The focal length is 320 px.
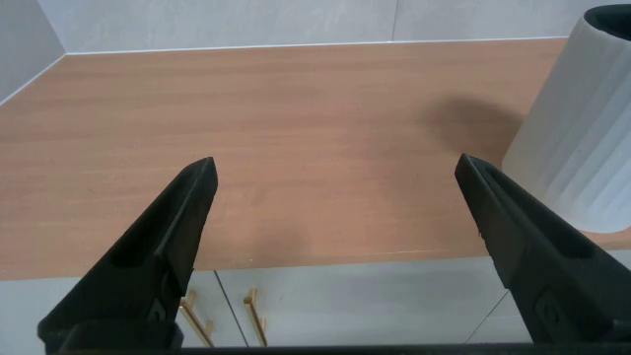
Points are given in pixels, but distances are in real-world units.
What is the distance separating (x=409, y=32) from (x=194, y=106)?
0.498 meters

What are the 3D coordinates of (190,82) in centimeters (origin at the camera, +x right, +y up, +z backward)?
(-22.2, 17.8, -57.9)

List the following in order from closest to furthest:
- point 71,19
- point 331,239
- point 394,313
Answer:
point 331,239 < point 394,313 < point 71,19

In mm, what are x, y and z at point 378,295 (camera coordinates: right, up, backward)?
(79, -141, -400)

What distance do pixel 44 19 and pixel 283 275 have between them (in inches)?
27.40

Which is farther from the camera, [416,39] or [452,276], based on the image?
[416,39]

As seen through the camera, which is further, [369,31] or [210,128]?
[369,31]

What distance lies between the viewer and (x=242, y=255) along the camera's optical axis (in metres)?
0.307

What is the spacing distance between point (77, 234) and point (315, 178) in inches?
10.12

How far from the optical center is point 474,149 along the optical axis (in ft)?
1.453

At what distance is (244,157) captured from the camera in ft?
1.383

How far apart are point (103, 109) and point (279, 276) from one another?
1.291 feet

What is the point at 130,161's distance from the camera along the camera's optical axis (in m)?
0.412

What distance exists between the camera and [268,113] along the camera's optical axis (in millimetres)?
503

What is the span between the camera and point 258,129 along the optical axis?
1.540ft

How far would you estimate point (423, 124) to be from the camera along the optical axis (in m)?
0.484

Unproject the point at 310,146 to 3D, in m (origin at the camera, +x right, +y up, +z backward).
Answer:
(-0.006, 0.048, -0.441)

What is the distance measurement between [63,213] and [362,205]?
0.325m

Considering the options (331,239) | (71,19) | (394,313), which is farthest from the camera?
(71,19)

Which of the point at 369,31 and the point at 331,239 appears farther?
the point at 369,31

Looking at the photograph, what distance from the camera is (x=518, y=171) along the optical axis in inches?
15.70

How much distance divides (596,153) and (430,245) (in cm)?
17.8

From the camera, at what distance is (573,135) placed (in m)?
0.316
